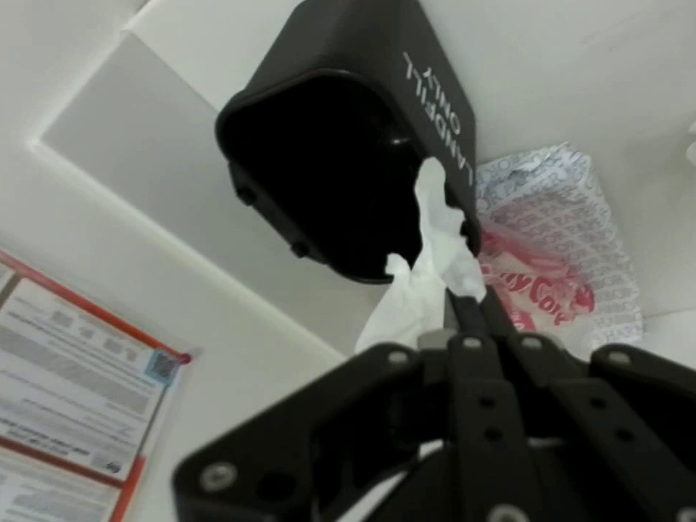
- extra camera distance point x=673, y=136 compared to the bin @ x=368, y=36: 14.7 cm
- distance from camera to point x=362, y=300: 65.4 cm
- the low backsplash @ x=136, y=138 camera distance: 44.6 cm
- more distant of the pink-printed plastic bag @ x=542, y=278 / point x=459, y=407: the pink-printed plastic bag @ x=542, y=278
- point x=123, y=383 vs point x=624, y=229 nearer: point x=123, y=383
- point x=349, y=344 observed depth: 61.0 cm
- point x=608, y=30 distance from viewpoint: 39.6 cm
